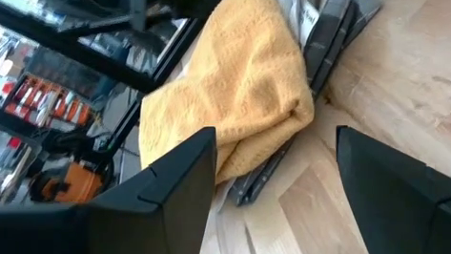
Q: Does reaching the yellow towel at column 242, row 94 mean moving the hand left or right?
A: Left
Q: how far ahead of the gripper tips is the yellow towel along its axis
A: ~16.6 cm
